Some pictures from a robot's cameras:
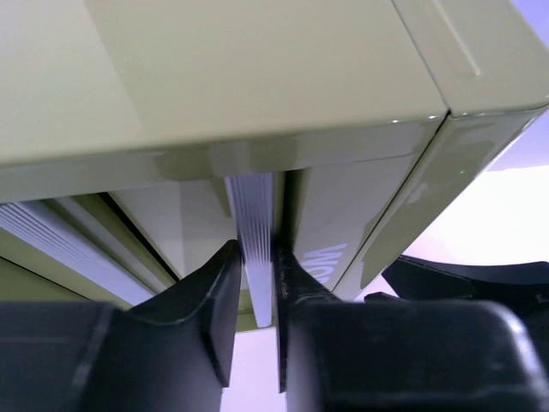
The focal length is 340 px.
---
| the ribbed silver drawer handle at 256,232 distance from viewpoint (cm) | 12 |
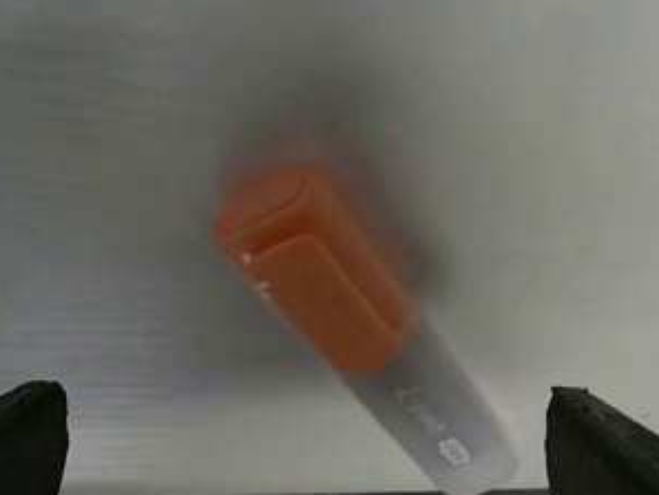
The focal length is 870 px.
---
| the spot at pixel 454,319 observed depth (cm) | 20 |
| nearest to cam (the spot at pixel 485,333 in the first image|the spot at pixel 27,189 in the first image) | spot at pixel 485,333 in the first image |
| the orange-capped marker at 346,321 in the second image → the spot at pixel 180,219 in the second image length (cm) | 4 |
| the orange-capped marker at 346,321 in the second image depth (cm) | 17 |
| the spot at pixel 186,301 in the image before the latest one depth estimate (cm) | 8 |
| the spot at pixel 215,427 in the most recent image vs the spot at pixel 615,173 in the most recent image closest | spot at pixel 615,173 in the most recent image |
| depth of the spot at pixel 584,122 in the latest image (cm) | 16 |
